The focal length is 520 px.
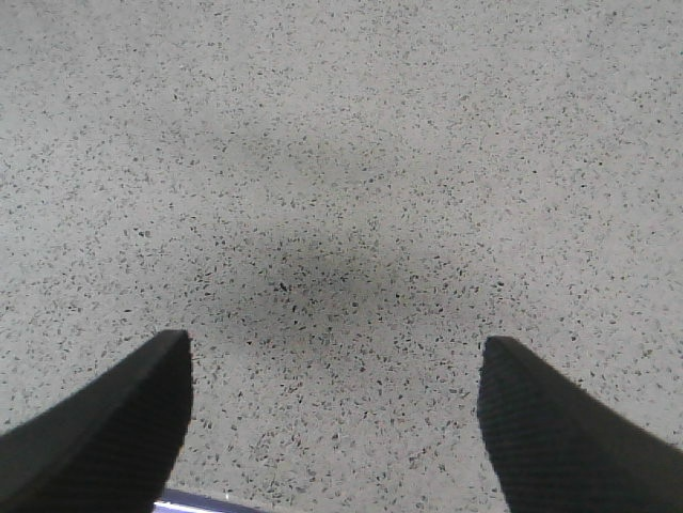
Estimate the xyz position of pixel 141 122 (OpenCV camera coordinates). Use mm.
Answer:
(-119, -74, 321)

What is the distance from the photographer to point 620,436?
3.01 inches

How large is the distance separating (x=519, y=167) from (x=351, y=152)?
0.100m

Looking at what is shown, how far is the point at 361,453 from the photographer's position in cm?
25.5

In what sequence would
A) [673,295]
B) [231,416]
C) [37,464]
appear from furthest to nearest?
[673,295] → [231,416] → [37,464]

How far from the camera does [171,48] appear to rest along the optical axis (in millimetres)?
342

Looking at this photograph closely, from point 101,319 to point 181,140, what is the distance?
0.113 metres

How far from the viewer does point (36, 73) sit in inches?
13.10

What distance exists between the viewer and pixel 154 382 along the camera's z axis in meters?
0.094

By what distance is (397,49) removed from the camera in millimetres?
345

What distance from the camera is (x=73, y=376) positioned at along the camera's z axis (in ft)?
0.876

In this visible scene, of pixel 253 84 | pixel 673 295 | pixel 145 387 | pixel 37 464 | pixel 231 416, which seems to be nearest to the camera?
pixel 37 464

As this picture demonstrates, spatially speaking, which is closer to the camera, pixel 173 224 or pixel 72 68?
pixel 173 224

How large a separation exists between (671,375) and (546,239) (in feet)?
0.300

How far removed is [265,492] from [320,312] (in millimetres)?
89

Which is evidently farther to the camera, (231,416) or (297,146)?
(297,146)

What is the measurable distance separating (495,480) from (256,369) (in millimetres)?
127

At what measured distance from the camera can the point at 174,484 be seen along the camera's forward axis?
0.250m

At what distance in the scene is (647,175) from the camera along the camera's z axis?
1.030ft

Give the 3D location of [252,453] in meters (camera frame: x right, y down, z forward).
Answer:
(-0.041, 0.101, 0.255)

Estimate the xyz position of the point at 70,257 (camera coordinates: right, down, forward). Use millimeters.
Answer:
(-146, 7, 289)

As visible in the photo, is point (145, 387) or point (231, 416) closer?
point (145, 387)

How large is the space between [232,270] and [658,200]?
0.815 ft
